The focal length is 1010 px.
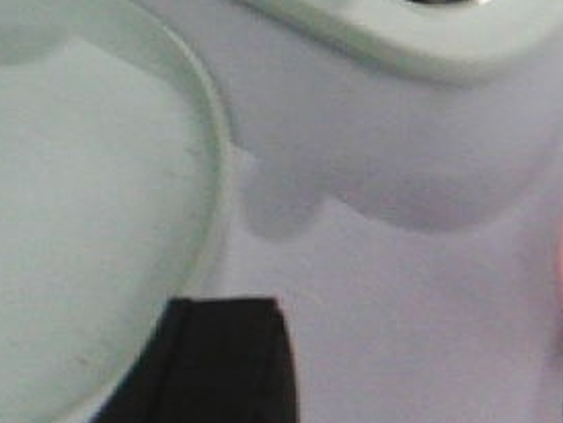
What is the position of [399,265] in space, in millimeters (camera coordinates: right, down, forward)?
(42, 20, 366)

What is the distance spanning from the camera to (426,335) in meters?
0.358

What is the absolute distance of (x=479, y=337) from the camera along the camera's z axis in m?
0.356

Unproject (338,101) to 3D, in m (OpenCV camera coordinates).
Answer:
(0.022, -0.042, 0.390)

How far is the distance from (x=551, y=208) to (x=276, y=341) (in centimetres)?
27.0

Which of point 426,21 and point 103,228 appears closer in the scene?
point 426,21

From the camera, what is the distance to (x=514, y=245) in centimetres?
36.5

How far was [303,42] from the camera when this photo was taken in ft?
1.311

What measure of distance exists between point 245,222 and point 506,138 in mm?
103

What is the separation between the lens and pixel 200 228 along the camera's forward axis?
36.7 cm

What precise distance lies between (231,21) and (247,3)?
0.032m

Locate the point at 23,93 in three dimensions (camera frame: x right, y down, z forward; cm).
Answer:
(-9.7, -4.5, 39.8)

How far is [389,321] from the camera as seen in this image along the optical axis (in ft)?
1.183

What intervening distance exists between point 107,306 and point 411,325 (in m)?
0.105

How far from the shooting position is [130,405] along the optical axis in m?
0.109

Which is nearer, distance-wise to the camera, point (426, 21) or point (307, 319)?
point (426, 21)

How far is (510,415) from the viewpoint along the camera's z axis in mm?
346

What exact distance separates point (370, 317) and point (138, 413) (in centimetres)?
25.9

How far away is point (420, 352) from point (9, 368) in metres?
0.138

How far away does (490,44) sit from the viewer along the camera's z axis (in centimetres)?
32.8
